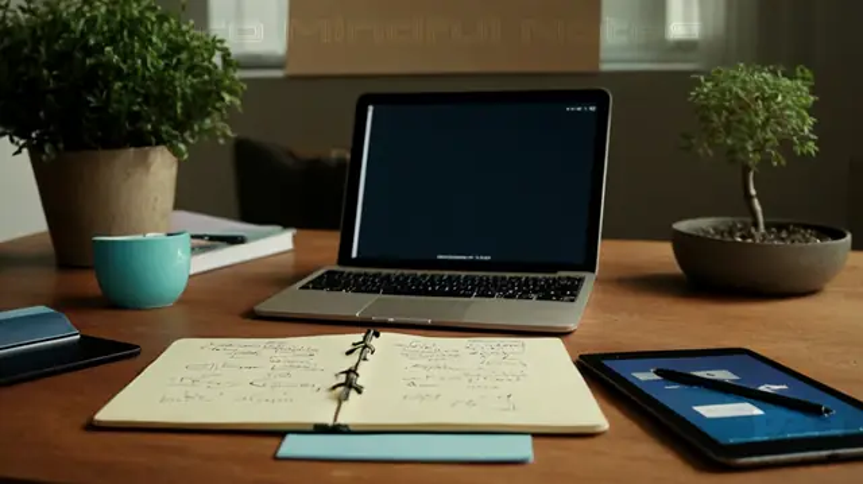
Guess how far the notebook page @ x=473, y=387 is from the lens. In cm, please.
102.6 cm or so.
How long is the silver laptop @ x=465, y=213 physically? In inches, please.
Somewhere around 14.5 in.
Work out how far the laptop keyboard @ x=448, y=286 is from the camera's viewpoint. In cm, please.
131.6 cm from the camera.
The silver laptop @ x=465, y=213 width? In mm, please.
Close to 249 mm.
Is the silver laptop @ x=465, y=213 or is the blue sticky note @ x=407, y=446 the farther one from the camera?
Farther: the silver laptop
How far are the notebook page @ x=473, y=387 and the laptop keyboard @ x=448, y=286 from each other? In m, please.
Somewhere around 0.296 m.
